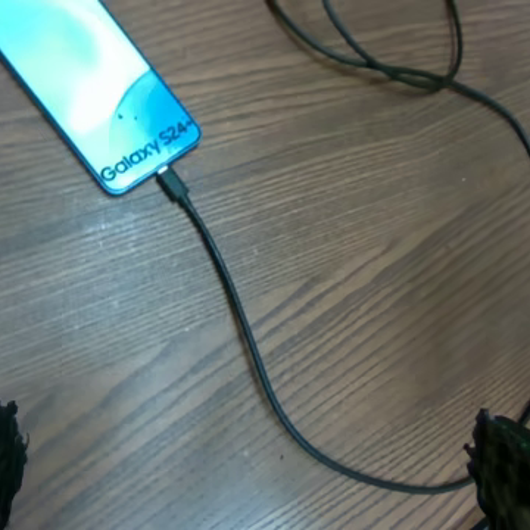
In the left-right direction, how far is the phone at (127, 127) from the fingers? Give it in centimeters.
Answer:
7.8 centimeters to the left
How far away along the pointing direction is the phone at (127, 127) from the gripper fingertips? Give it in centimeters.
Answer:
About 23.6 centimeters
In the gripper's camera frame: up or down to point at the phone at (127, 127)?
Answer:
Up
